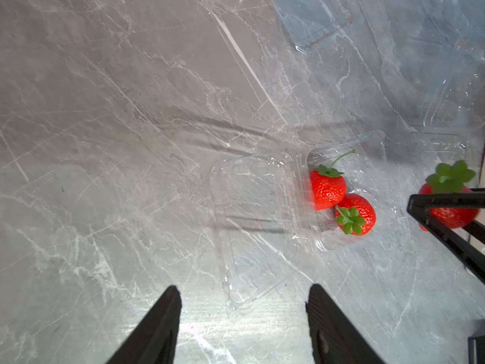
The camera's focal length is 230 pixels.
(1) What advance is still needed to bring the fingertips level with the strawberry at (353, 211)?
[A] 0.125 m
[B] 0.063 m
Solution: A
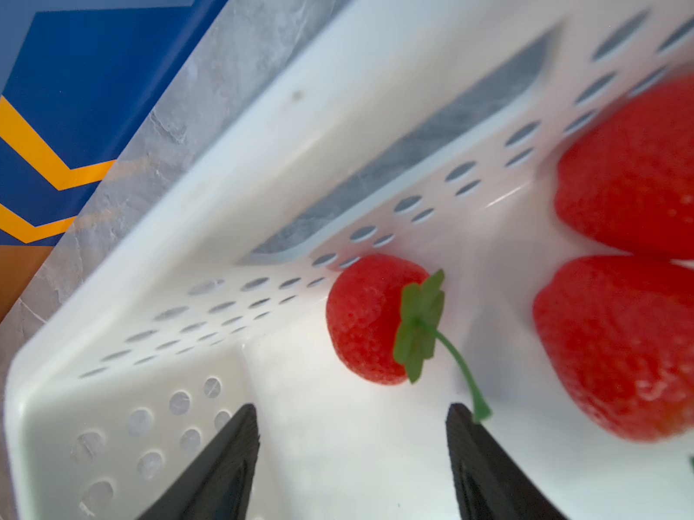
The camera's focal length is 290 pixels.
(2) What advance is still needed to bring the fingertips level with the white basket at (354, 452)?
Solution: 0.015 m
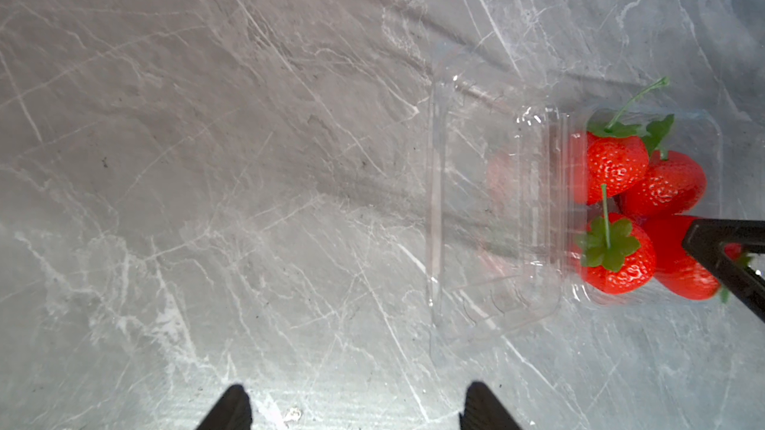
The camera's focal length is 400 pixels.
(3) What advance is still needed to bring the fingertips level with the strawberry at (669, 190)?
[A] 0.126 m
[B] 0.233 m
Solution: A
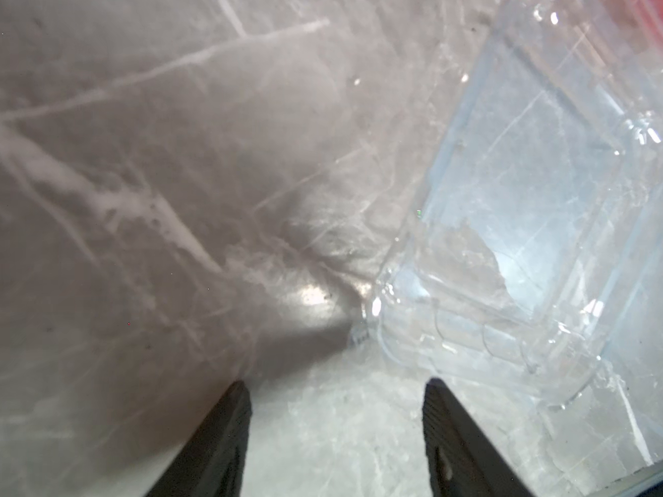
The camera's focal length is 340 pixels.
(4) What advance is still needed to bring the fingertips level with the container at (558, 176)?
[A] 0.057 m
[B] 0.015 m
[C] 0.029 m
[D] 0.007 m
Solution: A
